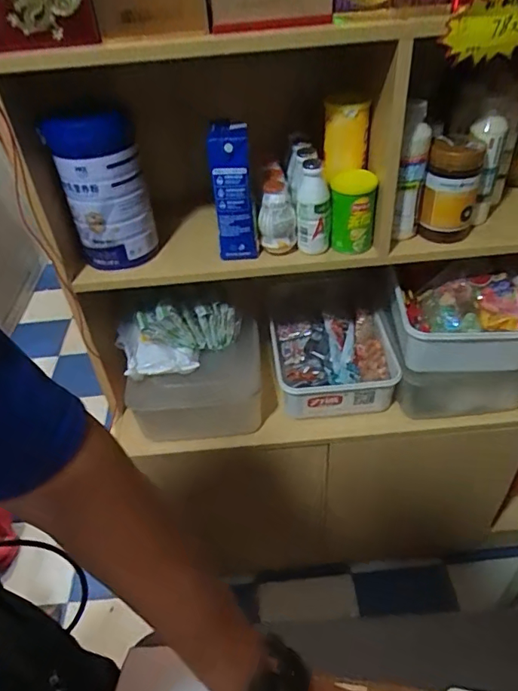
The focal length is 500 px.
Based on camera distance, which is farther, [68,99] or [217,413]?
[217,413]

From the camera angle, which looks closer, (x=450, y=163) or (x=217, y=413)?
(x=450, y=163)

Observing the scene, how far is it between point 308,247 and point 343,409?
31.7 centimetres

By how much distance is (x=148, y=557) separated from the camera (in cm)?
34.0

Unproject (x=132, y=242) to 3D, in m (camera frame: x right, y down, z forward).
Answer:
(-0.200, -0.162, 0.787)

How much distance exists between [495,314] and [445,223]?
6.77 inches

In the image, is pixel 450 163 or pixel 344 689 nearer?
pixel 344 689

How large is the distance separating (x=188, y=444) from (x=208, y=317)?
241 millimetres

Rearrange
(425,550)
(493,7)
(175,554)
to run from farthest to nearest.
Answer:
1. (425,550)
2. (493,7)
3. (175,554)

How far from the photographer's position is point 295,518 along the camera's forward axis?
1.059 metres

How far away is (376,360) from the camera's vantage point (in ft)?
3.114

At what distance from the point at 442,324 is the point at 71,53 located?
0.657m

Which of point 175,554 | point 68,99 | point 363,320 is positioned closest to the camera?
point 175,554

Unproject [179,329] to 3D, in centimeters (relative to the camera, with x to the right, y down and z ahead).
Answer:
(-14.4, -2.9, 89.6)

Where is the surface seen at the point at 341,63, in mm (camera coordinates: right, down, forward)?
(114, -386, 687)

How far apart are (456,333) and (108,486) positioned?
24.86 inches

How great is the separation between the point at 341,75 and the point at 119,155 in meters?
0.336

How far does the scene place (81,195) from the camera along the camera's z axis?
0.734 metres

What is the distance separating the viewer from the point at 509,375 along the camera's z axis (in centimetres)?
85.7

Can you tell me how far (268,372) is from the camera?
43.28 inches

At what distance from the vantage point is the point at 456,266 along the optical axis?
936 mm

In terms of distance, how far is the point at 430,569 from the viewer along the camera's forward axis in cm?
135.6

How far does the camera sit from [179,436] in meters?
0.930
